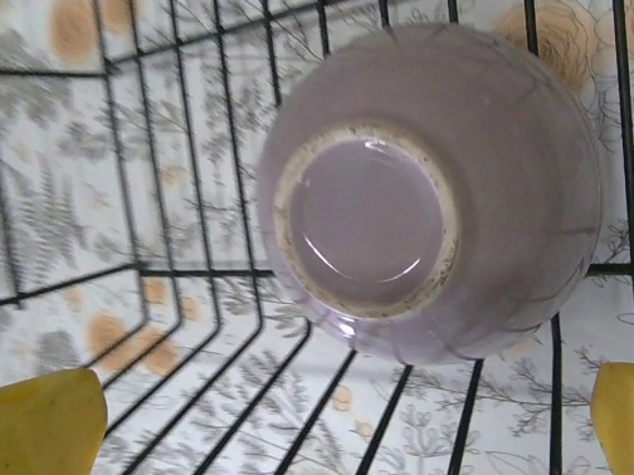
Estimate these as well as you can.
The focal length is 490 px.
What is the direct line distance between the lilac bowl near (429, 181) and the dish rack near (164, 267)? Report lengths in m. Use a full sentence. The lilac bowl near (429, 181) and the dish rack near (164, 267) sit about 0.211 meters from each other.
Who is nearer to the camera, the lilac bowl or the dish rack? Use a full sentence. Of the lilac bowl and the dish rack, the camera is closer to the lilac bowl.
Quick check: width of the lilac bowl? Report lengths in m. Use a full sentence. The physical width of the lilac bowl comes out to 0.100 meters.
